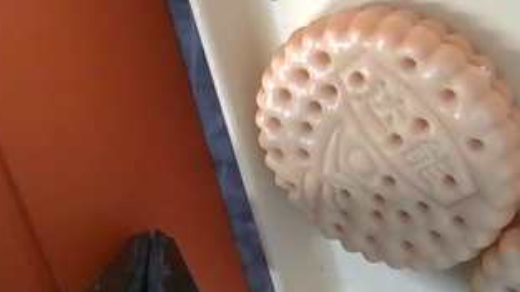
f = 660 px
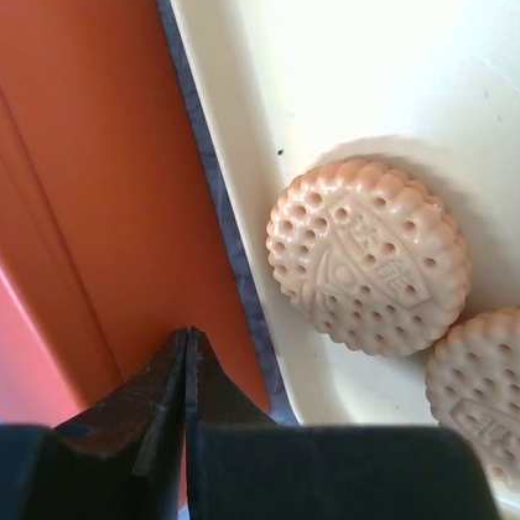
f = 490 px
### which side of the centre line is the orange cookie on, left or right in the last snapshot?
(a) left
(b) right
(b)

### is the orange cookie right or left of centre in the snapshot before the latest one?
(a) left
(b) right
(b)

